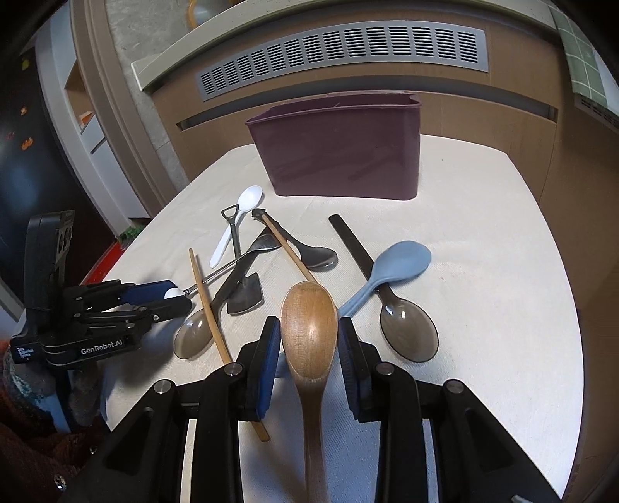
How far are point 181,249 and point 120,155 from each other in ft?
1.84

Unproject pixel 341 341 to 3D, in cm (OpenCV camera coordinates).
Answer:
(1.6, 3.7, 10.8)

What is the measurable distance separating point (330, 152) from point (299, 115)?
5.0 centimetres

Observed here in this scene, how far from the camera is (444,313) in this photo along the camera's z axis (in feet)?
0.47

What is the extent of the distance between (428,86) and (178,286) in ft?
1.53

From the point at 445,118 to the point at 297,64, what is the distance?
28.0cm

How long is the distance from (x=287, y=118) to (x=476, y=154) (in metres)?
0.30

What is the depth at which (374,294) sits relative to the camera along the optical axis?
0.554 ft

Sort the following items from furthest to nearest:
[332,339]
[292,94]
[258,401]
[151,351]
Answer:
[292,94] > [151,351] > [332,339] > [258,401]

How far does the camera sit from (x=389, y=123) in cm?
17.7

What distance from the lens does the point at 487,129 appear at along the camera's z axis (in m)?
0.27

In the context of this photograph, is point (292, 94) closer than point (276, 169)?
No

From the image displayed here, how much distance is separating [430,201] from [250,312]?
0.691ft

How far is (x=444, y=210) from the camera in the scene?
21.2 centimetres

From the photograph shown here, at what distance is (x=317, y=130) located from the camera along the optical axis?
8.23 inches

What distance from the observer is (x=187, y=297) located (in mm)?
213

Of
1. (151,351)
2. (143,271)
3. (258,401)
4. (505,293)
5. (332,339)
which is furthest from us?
(143,271)

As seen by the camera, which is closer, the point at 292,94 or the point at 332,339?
the point at 332,339

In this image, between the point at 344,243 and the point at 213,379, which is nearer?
the point at 213,379

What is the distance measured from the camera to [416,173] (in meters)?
0.21

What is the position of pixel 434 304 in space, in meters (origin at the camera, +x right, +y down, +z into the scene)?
(0.090, 0.030, 0.150)

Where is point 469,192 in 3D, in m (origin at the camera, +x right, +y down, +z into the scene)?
(0.188, -0.082, 0.223)

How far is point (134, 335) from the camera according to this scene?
12.7 cm
